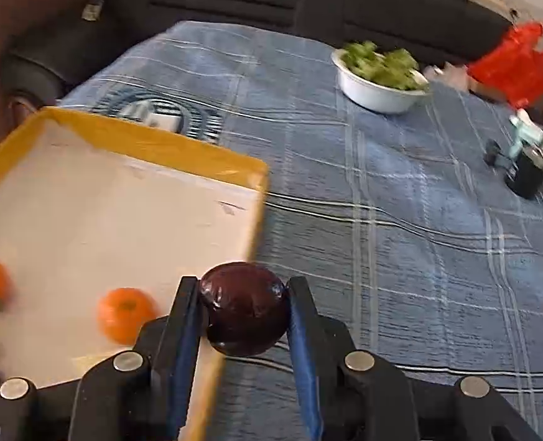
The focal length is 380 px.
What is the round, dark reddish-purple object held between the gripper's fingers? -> It appears to be a dark, glossy onion or a similar round item of produce.
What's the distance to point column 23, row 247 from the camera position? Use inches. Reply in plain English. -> The distance from the camera to point column 23, row 247 comes out to 9.8 inches.
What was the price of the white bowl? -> The photo cannot show that.
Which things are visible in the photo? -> The photo shows a gripper holding a dark round object, a tray with a yellow rim, orange round objects, a white bowl with green contents, a red item and a patterned cloth.
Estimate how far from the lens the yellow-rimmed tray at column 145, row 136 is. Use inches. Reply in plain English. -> The yellow-rimmed tray at column 145, row 136 is at a depth of 12.9 inches.
